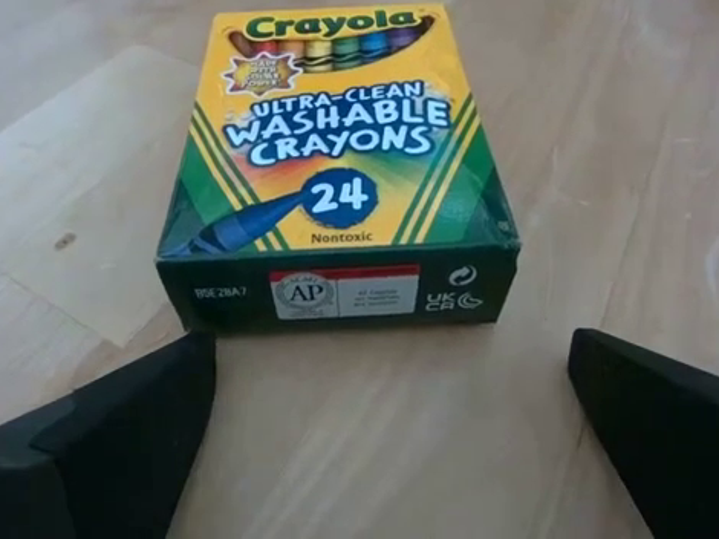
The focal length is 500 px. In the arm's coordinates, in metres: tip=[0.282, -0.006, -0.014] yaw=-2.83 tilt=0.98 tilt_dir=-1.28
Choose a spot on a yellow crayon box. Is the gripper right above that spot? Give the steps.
Yellow crayon box: pixel (337, 158)
Going straight down, the gripper lands at: (397, 358)
Error right in the image ≈ -0.014 m
Error up in the image ≈ 0.034 m
Image right, in the arm's axes = (cos(yaw), sin(yaw)) = (cos(-2.83), sin(-2.83)) = (-0.952, -0.307)
Image up, in the arm's axes = (-sin(yaw), cos(yaw)) = (0.307, -0.952)
Move = error right * image right + error up * image up = -0.014 * (-0.952, -0.307) + 0.034 * (0.307, -0.952) = (0.024, -0.028) m
Goal = tip + move = (0.282, -0.006) + (0.024, -0.028) = (0.306, -0.034) m
Distance to move = sqrt(0.024^2 + (-0.028)^2) = 0.037 m
Lined up (within 0.02 m)? 0.037 >= 0.02, so no
